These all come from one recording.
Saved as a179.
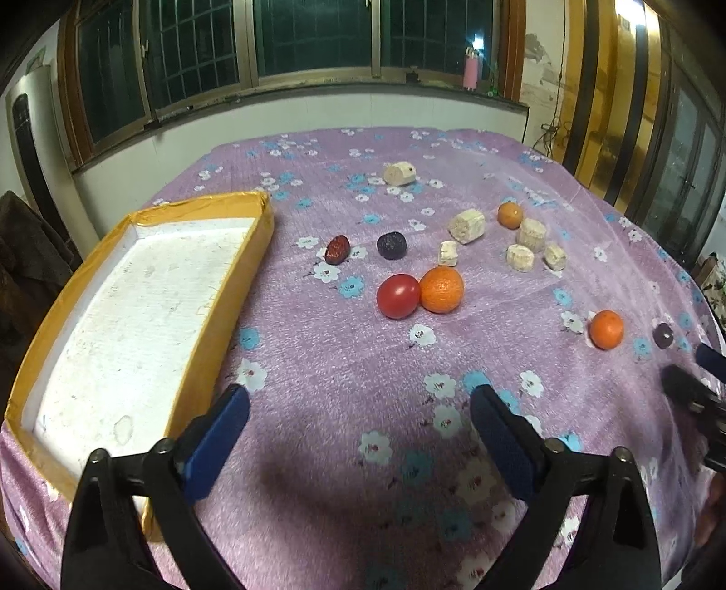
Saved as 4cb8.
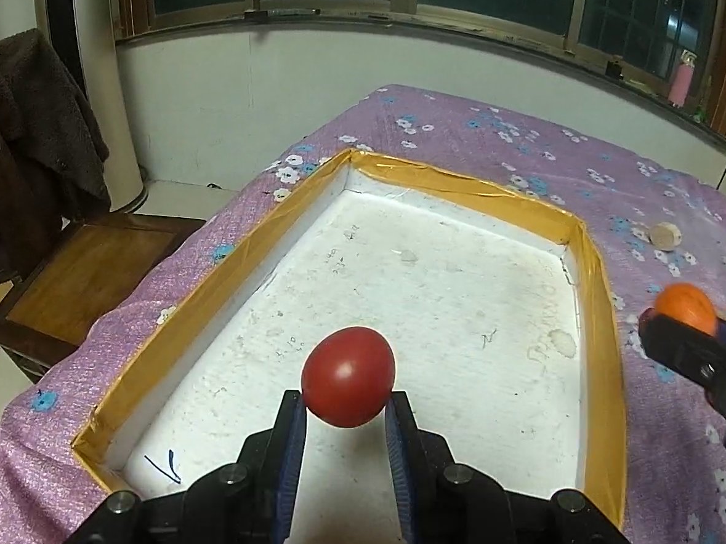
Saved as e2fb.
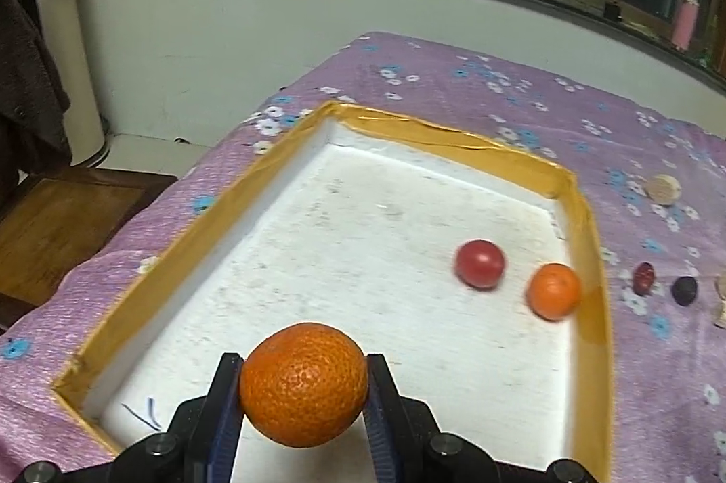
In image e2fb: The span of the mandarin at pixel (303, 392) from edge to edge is 1.3 inches.
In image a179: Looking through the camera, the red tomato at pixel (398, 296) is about 7.2 inches away.
